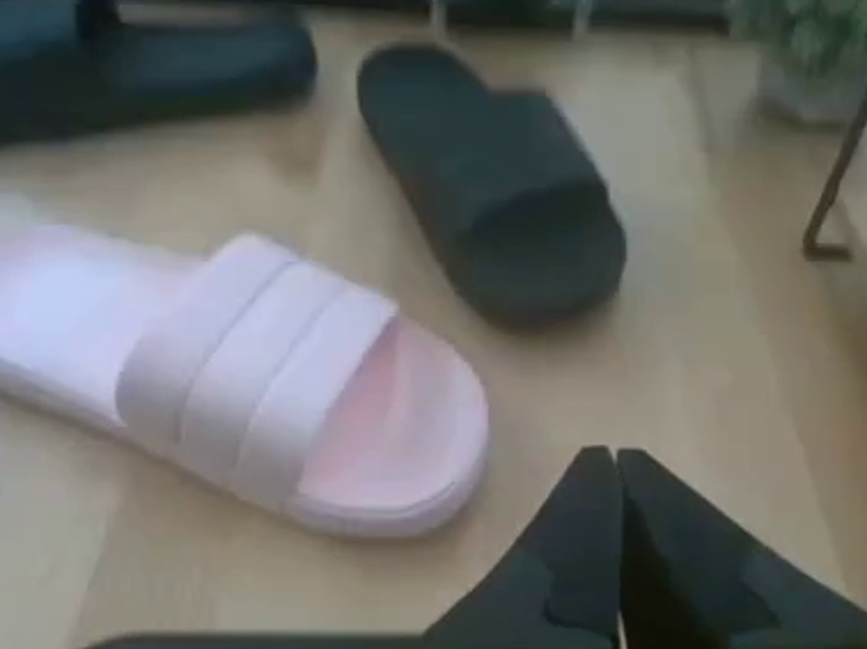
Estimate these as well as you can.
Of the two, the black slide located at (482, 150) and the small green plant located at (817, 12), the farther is the small green plant.
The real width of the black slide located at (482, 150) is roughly 9 cm.
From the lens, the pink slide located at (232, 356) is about 26 cm away.
